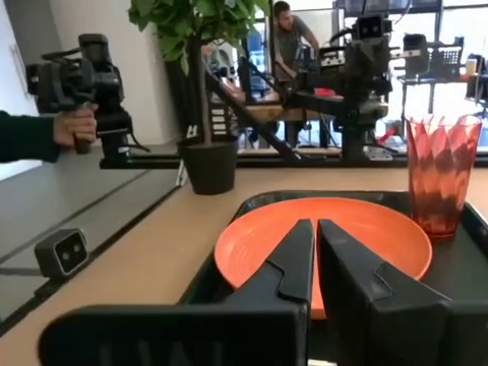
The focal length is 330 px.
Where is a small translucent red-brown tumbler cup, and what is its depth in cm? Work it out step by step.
Location: (443, 137)
Edges: (442, 238), (445, 118)
Size in the image = √((445 − 442)² + (238 − 118)²) = 120 px
True size ≈ 16.3 cm
Distance from the camera = focal length × true size ÷ size in the image = 330 × 16.3 ÷ 120 = 44.8 cm
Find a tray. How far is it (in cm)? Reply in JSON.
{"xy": [477, 272], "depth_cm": 38.1}
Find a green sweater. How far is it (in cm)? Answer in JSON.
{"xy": [7, 138], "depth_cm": 58.6}
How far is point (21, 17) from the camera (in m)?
3.774
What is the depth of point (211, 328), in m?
0.035
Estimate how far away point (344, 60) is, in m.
0.598
